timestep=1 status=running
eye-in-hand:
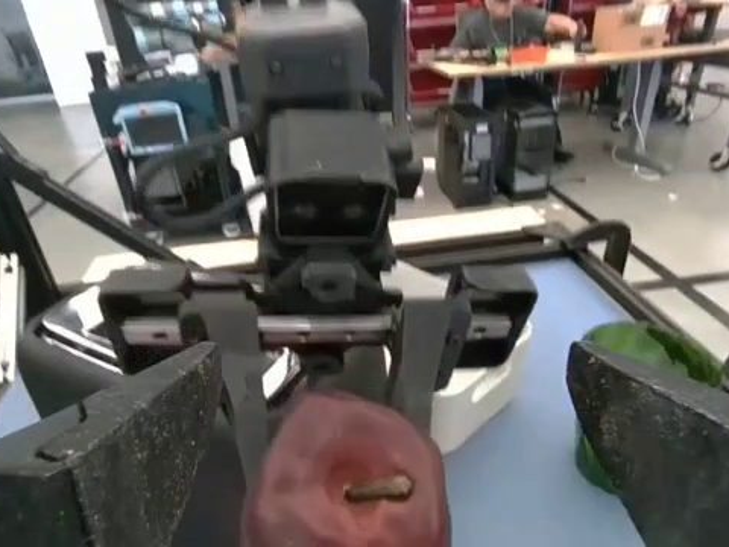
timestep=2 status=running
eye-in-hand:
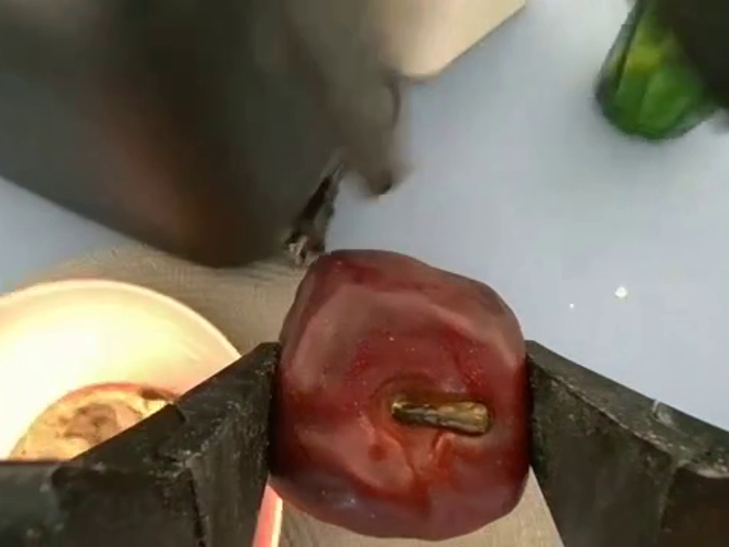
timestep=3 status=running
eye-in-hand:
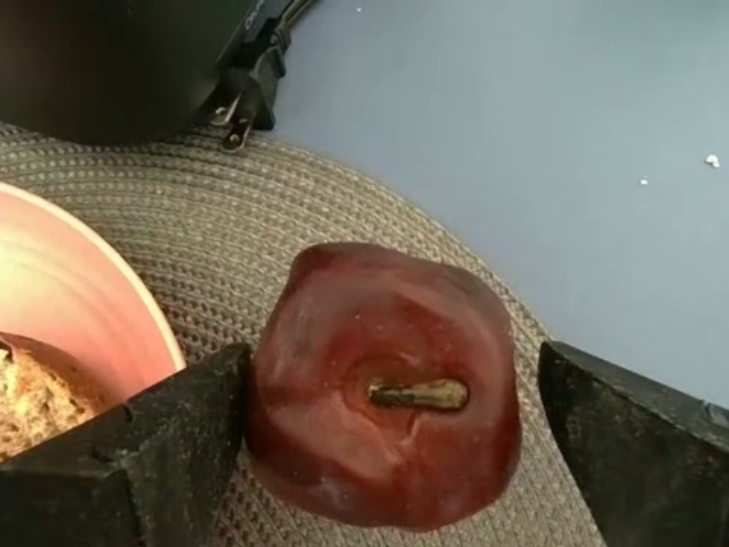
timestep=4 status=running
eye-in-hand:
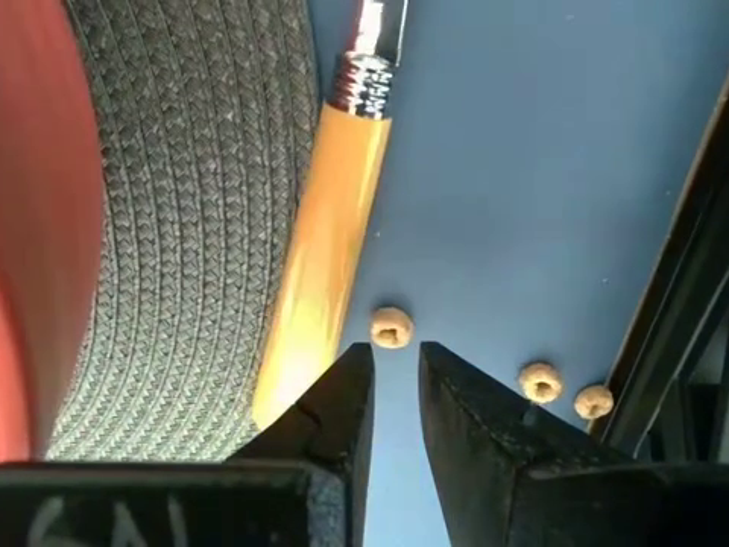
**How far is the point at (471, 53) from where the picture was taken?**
0.3 ft

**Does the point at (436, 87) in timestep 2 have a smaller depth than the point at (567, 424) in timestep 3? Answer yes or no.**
No

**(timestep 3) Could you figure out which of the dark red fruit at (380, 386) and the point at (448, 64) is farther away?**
The point at (448, 64)

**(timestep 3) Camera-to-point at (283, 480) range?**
0.3 ft

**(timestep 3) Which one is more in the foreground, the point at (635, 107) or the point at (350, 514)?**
The point at (350, 514)

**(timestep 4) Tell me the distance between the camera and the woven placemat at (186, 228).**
0.4 ft

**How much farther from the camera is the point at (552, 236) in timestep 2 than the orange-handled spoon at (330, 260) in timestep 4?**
0.6 ft

